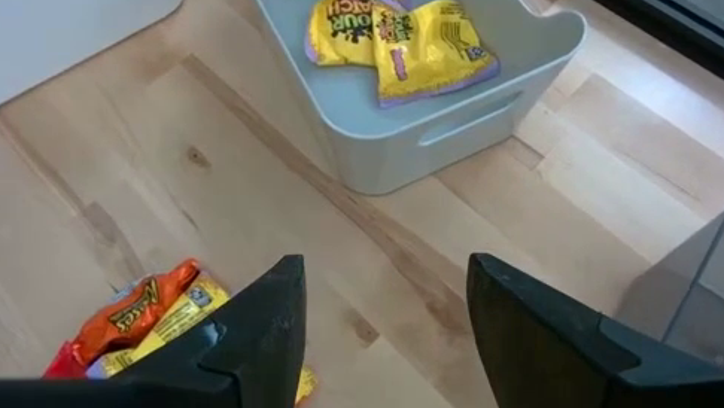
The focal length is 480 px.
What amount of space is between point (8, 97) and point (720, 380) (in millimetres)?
385

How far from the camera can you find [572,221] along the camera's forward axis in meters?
0.279

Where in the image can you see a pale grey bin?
(535,60)

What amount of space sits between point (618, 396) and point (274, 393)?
0.157 feet

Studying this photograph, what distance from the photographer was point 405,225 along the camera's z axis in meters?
0.279

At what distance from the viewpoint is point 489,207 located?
282 millimetres

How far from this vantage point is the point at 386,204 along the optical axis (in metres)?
0.284

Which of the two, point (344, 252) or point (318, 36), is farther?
point (318, 36)

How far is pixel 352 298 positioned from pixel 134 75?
211 mm

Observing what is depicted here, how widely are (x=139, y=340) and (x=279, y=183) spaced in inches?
4.44

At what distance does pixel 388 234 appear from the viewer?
0.908 feet

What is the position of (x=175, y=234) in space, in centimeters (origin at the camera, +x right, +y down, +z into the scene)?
(-10.8, 1.8, 27.8)

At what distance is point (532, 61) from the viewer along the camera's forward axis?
0.918 ft

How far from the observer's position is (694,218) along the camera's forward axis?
279 millimetres

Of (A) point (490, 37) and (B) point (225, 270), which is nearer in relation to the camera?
(B) point (225, 270)

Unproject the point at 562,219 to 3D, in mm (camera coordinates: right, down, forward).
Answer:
(114, 9, 279)

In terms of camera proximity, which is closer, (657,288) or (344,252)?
(657,288)

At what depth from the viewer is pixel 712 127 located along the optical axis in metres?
0.301
